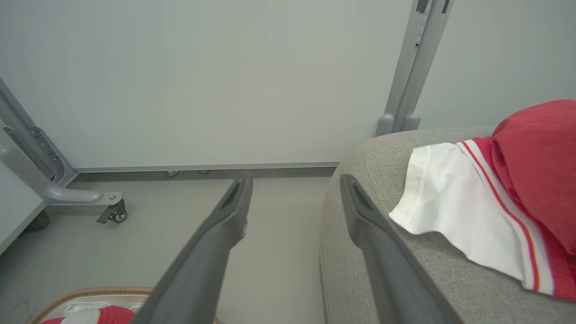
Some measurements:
Prompt: Please tell me the depth of pixel (227,83) as seen from the camera. Roughly is fine.
Response: 0.52 m

Prompt: How far does pixel (190,103) lie from the point of view of this shot? Roughly is fine.
Response: 0.55 m

Prompt: Find the depth of pixel (63,260). Roughly is fine.
Response: 0.53 m

